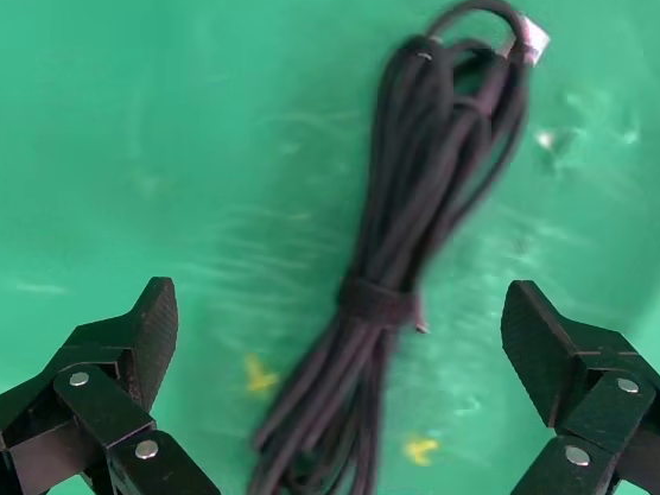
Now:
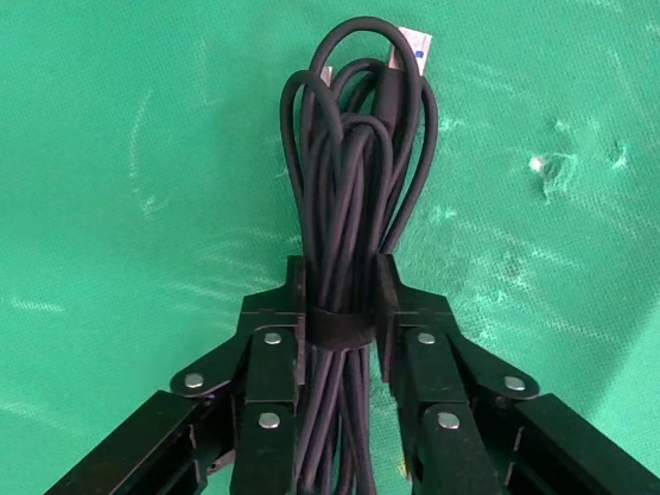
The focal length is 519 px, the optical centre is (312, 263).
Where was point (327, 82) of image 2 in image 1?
moved
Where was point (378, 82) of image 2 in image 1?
moved
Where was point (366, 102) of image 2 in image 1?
moved
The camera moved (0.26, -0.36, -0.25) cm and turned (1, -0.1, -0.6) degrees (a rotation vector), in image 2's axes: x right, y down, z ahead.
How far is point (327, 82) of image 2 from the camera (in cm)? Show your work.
Same point in image 1: it moved, so can't triangulate
Depth ~ 15.1 cm
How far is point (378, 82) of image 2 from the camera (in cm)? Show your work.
Same point in image 1: it moved, so can't triangulate
Depth ~ 15.1 cm
